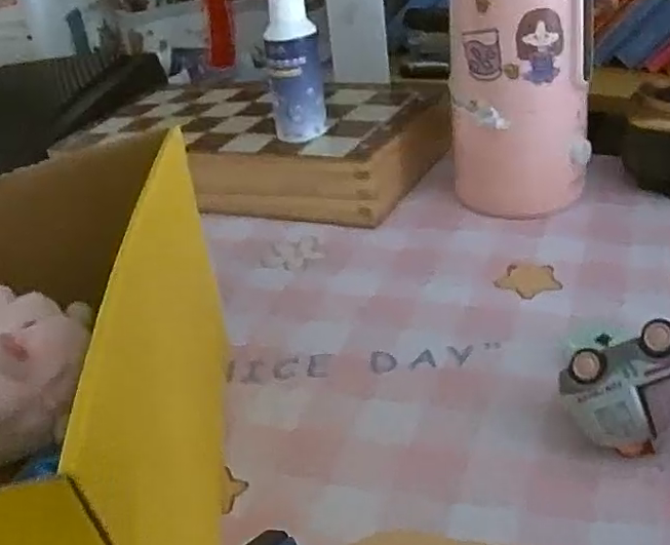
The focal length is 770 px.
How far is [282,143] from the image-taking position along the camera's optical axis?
488 mm

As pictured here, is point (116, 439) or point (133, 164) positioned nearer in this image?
point (116, 439)

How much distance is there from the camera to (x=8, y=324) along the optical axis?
291mm

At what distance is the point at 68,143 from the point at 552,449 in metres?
0.452

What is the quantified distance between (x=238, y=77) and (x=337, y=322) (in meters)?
0.462

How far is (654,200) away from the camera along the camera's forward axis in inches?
18.05

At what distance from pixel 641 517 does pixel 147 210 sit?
20.8 cm

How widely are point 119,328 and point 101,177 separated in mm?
142

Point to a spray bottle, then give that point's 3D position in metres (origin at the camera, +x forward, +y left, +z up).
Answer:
(296, 54), at (0.457, 0.027, 0.132)

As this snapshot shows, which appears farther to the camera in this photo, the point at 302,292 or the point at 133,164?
the point at 302,292

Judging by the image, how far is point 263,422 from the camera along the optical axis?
33.2 centimetres

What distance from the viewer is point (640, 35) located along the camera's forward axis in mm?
557

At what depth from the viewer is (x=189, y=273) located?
0.312 meters

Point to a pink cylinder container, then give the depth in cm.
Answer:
[519, 80], 41.4 cm

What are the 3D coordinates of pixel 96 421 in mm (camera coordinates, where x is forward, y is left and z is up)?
(173, 57, -33)

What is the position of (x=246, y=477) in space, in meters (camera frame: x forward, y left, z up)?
(0.304, 0.038, -0.082)

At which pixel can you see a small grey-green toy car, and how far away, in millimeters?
(637, 390), 260 millimeters

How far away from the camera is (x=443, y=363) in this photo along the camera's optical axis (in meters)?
0.349

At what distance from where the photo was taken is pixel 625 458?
0.279 meters

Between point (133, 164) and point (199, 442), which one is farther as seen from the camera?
point (133, 164)

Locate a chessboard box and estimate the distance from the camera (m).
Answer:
[299, 152], 0.473 m
